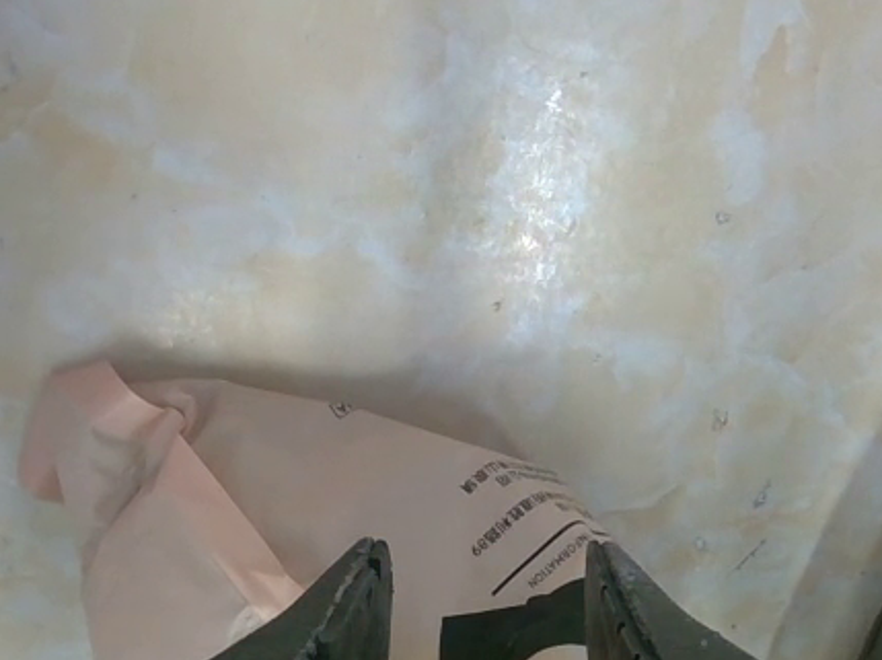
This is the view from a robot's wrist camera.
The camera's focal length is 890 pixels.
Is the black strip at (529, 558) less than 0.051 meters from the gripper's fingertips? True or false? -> True.
